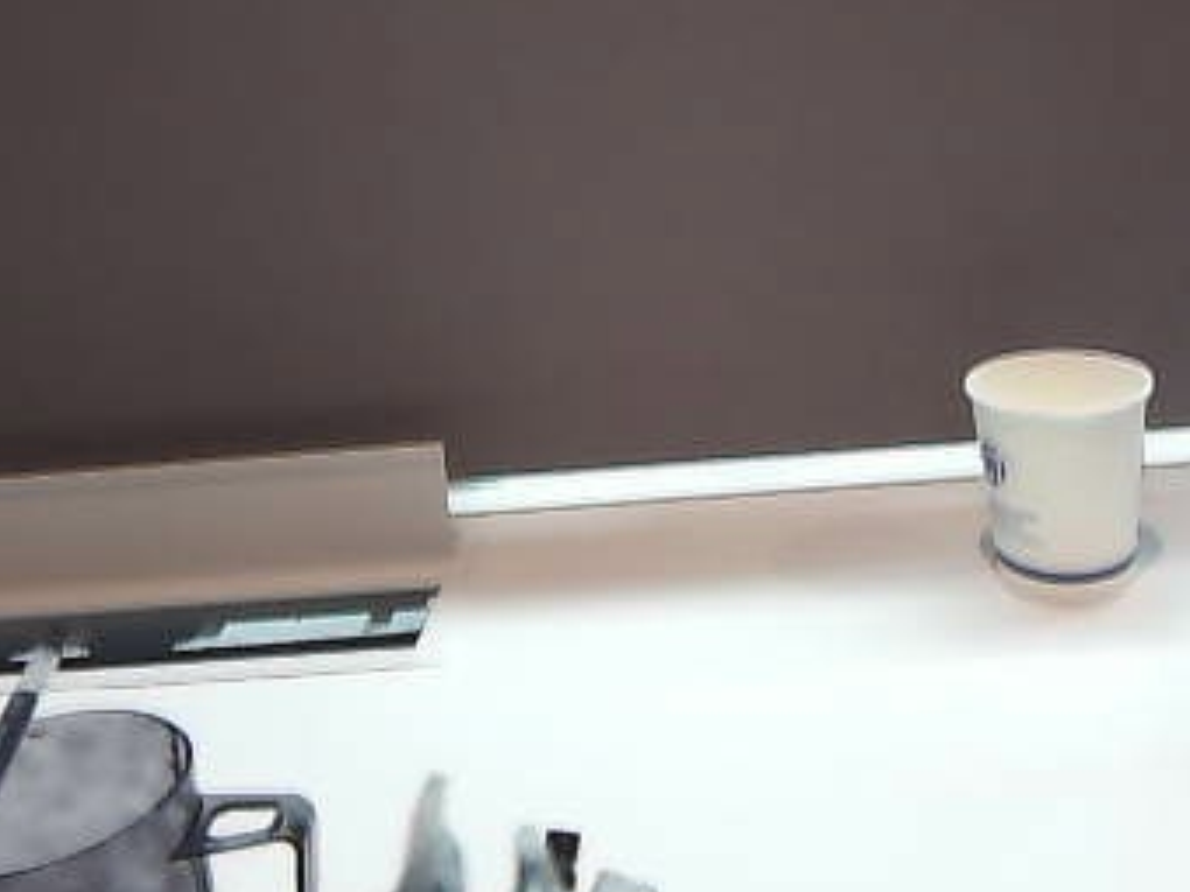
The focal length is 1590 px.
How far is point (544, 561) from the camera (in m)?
0.732
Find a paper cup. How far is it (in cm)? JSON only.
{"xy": [1055, 407], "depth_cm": 62.2}
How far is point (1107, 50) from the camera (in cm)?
70.5
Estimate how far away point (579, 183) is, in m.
0.737
